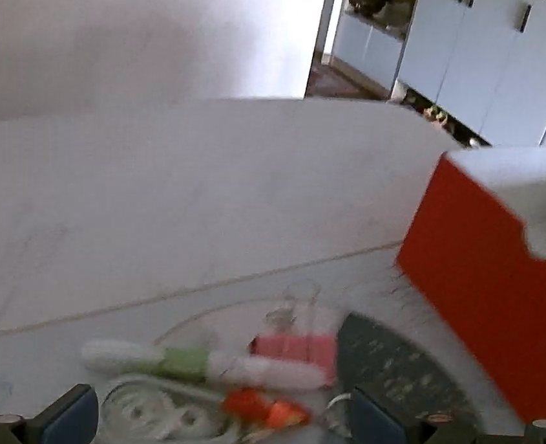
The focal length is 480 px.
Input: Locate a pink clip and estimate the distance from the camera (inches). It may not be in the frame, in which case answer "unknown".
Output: [294, 347], 10.7 inches
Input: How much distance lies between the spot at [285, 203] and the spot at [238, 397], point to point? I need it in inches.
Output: 8.6 inches.
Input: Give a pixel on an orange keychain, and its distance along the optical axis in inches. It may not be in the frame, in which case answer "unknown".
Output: [269, 410], 9.3 inches
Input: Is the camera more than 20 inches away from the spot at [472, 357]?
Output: No.
